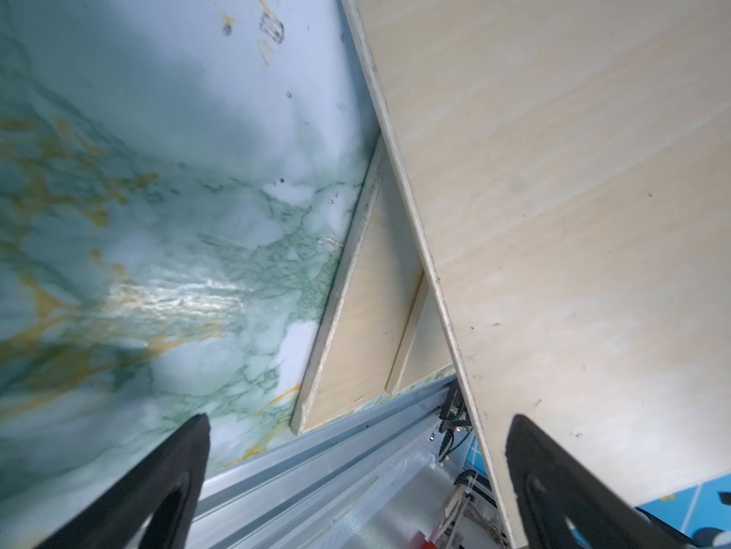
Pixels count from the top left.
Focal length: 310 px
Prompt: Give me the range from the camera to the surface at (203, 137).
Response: 8.8 cm.

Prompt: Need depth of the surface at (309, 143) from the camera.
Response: 11.8 cm.

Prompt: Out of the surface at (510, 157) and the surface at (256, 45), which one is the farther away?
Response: The surface at (510, 157).

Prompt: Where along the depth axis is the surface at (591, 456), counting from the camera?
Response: 17.0 cm.

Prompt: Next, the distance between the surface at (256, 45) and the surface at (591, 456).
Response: 23.0 cm.

